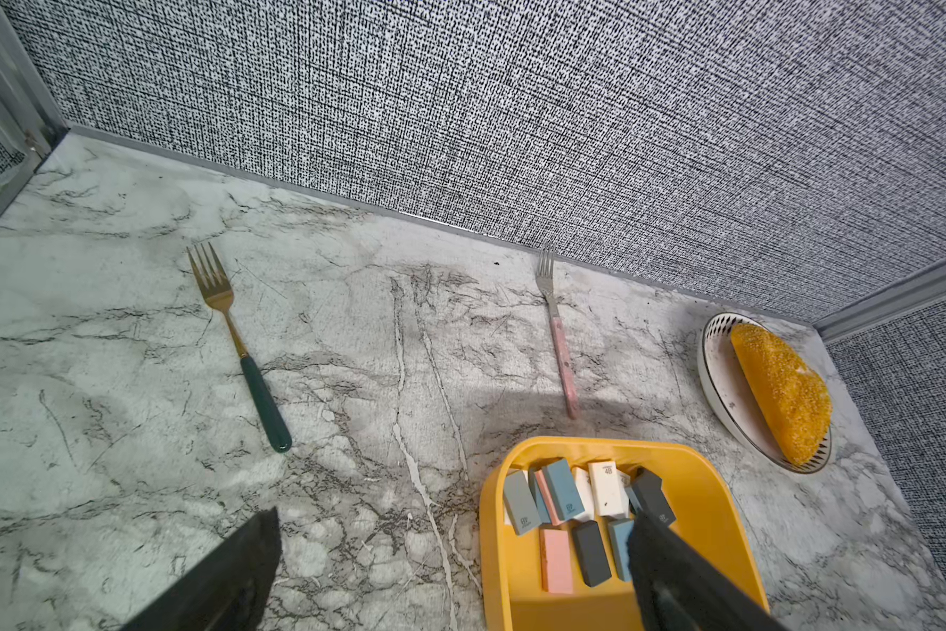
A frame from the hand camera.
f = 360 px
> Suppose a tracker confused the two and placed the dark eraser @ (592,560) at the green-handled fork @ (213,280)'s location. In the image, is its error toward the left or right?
Left
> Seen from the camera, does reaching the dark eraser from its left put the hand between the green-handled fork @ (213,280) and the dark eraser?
Yes
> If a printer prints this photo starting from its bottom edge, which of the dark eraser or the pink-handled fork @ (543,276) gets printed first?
The dark eraser
